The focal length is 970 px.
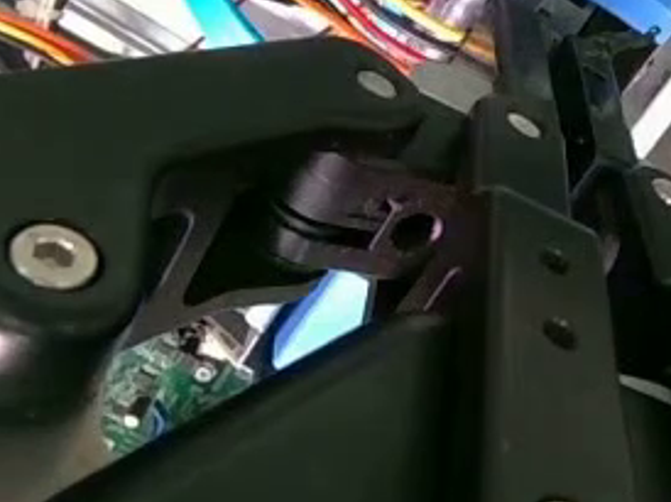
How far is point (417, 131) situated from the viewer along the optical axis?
0.116 metres

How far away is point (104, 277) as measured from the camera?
2.93 inches

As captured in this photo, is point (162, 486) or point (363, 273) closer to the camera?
point (162, 486)

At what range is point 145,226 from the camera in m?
0.081

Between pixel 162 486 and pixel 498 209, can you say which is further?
pixel 498 209

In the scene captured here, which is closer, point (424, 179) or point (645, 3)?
point (424, 179)

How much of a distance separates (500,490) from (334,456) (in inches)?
0.51

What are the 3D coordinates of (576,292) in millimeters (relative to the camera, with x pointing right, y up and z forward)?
(22, -4, 89)

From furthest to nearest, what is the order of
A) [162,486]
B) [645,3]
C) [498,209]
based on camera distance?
[645,3], [498,209], [162,486]

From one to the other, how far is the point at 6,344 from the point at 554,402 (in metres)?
0.040

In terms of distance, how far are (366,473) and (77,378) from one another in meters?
0.022

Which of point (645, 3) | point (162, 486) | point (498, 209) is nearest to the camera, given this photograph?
point (162, 486)

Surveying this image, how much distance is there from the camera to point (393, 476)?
73 millimetres

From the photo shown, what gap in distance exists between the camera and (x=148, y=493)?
65mm

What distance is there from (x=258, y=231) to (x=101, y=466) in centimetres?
4.2

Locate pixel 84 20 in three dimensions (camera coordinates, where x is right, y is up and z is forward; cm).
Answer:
(-8.3, 7.7, 33.0)

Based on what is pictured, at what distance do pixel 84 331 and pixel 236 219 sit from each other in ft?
0.137

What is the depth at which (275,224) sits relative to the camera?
4.39 inches

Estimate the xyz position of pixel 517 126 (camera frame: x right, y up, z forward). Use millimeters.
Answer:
(23, 16, 119)

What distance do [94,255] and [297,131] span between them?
0.032m

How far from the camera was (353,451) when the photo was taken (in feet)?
0.241

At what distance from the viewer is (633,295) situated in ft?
0.367

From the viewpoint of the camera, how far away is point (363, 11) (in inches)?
6.64
